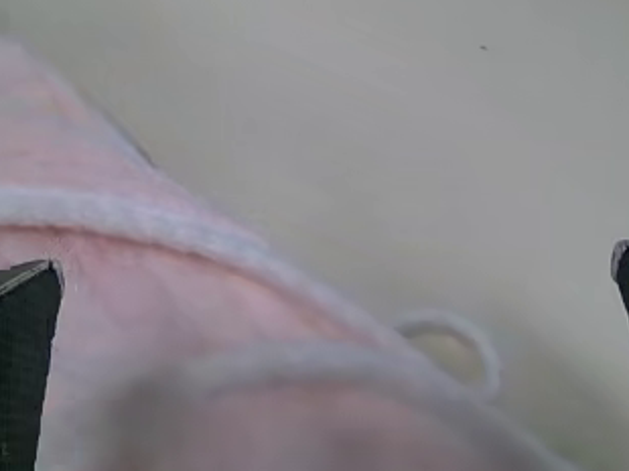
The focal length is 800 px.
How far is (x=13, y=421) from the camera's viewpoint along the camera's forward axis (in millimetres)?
83

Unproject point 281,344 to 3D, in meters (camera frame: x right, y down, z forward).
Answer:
(-0.007, 0.021, 0.157)

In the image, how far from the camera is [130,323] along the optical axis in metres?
0.155

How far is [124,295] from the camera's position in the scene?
0.524 feet

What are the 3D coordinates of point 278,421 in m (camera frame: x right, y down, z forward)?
(-0.007, 0.034, 0.145)

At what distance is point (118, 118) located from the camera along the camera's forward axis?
21.0 centimetres

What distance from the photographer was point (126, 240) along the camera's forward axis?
16.9 centimetres

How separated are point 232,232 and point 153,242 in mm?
17

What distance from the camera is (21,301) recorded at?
88 mm

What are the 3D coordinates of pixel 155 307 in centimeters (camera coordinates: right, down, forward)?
(-3.2, 1.4, 15.9)

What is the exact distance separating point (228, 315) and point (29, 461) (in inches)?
2.90

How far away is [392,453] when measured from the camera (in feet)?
0.464

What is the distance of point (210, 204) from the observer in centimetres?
18.5

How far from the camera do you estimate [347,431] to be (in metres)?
0.144
